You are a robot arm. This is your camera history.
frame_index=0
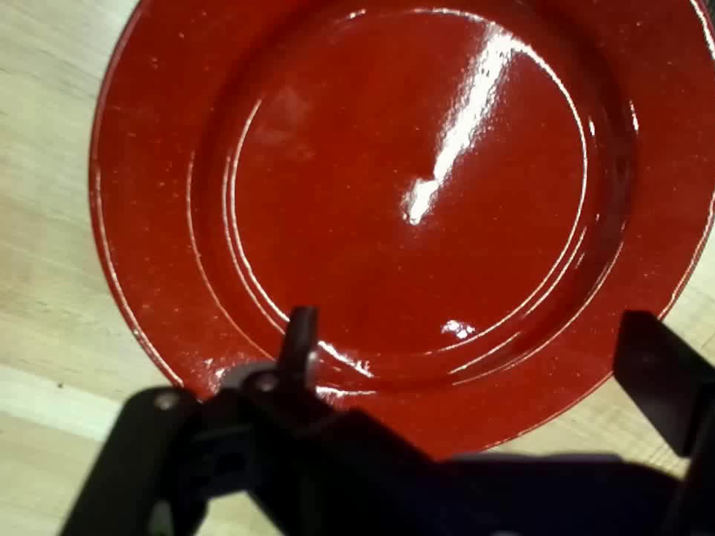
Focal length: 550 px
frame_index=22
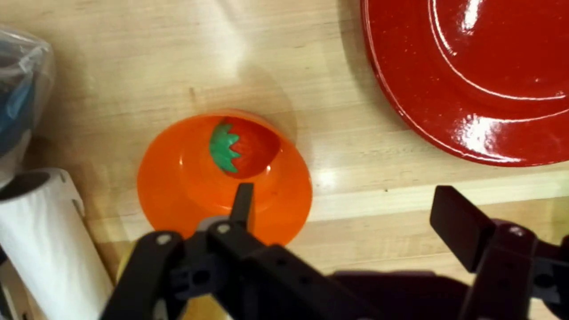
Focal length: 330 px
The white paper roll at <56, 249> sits 24.4cm from the camera.
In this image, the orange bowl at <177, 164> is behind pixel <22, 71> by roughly 5.6cm.
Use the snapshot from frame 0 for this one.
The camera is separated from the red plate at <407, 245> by 23.9cm.
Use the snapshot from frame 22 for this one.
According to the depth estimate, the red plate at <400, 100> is 21.6cm from the camera.
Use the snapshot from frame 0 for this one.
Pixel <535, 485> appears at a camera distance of 8.7cm.
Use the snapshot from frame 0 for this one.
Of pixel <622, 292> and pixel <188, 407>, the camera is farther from pixel <622, 292>.
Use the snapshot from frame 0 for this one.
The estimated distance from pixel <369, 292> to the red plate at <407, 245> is 2.8cm.
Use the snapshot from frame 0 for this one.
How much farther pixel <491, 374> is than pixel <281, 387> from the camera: 14.5cm.
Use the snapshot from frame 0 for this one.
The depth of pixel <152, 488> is 8.4cm.
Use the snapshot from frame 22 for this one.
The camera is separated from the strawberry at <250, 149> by 24.6cm.
